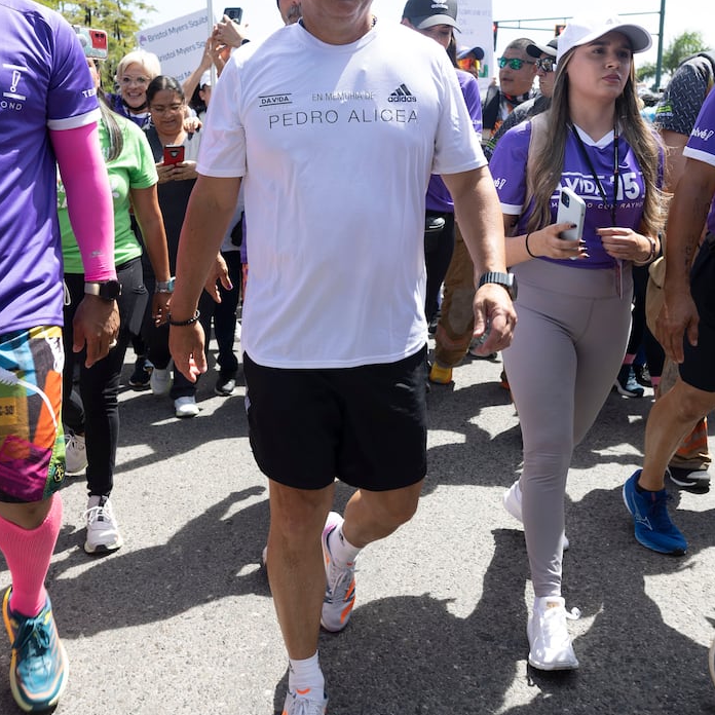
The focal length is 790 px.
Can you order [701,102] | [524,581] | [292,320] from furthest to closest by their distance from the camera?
1. [701,102]
2. [524,581]
3. [292,320]

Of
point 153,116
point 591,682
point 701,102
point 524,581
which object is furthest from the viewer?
point 153,116

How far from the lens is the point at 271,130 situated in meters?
1.97

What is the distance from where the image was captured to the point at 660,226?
2.92m

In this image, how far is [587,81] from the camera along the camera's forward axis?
2.79 meters

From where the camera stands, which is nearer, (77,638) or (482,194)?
(482,194)

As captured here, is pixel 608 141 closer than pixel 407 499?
No

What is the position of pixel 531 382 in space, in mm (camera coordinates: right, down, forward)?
(594, 83, 2739)

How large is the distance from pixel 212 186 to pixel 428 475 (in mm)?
2435

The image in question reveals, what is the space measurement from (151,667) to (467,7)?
12131mm

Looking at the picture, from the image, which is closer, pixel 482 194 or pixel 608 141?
pixel 482 194

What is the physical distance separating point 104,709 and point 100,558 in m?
0.99

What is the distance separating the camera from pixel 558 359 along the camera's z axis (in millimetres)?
2742

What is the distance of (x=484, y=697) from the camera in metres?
2.51

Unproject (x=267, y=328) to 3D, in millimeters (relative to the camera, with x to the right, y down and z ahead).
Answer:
(-238, -78, 2079)

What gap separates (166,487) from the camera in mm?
4064

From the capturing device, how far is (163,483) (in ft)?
13.5

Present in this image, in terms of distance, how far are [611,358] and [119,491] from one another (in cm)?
249

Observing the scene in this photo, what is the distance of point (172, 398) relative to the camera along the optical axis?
552 cm

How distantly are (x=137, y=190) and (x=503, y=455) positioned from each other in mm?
2400

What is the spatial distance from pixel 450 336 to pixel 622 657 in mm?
3094

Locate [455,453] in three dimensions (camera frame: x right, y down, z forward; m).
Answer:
(0.54, 0.53, 4.46)

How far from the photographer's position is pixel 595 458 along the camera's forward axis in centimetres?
441
